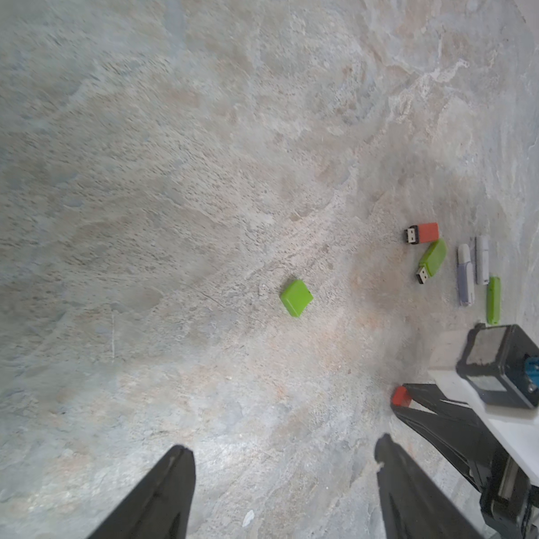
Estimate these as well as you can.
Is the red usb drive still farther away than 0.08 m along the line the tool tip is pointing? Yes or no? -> Yes.
